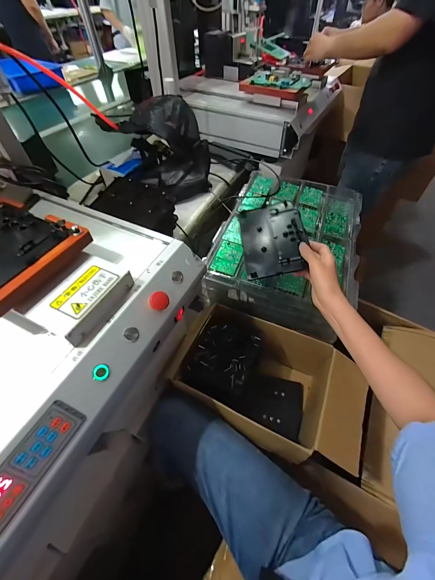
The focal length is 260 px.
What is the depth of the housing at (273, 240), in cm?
56.2
